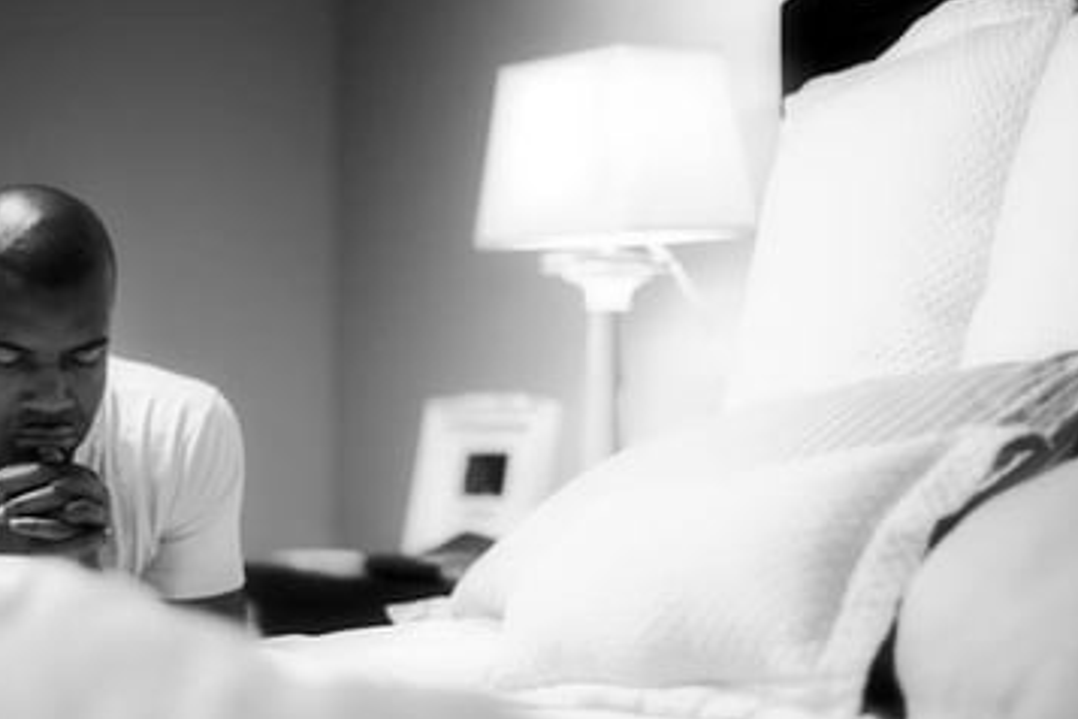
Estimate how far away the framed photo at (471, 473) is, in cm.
239.5
